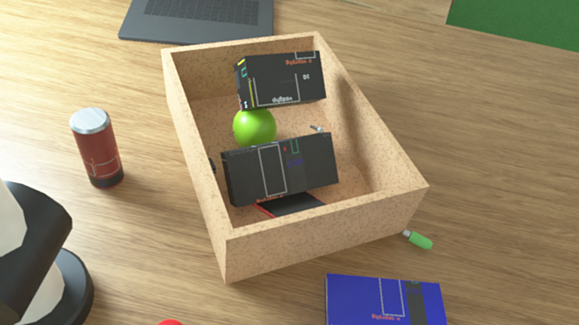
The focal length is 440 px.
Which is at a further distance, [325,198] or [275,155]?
[325,198]

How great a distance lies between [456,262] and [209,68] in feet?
1.781

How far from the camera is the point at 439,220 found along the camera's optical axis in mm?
742

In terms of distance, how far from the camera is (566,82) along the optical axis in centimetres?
106.7

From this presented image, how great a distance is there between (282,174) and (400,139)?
289 mm

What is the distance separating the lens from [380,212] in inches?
24.89

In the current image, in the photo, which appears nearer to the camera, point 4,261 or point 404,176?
point 4,261

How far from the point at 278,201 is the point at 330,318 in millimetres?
208

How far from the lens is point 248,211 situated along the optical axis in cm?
70.4

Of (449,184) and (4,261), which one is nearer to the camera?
(4,261)

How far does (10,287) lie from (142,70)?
0.575 meters

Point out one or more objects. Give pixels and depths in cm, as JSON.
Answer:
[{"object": "box", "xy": [279, 168], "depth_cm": 69.2}, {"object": "laptop", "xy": [199, 12], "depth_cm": 105.1}]

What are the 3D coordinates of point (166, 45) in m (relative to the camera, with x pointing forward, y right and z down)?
(0.971, -0.272, -0.257)

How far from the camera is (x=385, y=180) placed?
2.341 feet

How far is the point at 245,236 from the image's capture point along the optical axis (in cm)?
54.0

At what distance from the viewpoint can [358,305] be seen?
23.67 inches

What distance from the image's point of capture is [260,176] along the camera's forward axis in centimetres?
68.2

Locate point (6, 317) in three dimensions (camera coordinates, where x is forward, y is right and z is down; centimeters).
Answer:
(44.6, -28.9, 15.9)
